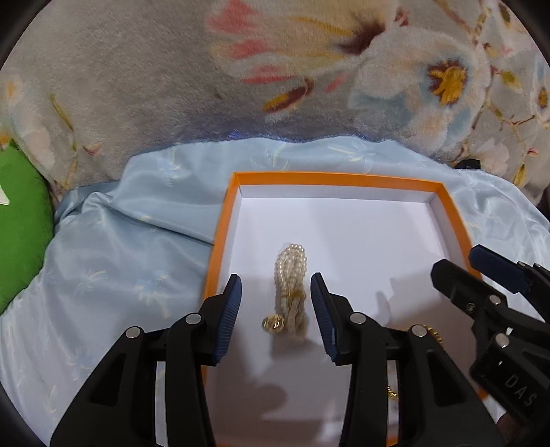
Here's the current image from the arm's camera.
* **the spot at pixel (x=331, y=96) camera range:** 0.184 m
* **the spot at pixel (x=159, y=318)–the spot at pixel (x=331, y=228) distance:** 0.162 m
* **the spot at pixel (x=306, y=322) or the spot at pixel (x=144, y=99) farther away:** The spot at pixel (x=144, y=99)
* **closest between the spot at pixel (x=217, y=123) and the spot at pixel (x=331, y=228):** The spot at pixel (x=331, y=228)
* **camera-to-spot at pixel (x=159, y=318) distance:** 0.141 m
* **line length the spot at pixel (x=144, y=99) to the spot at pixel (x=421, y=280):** 0.316 m
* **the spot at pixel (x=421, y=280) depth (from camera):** 0.138 m
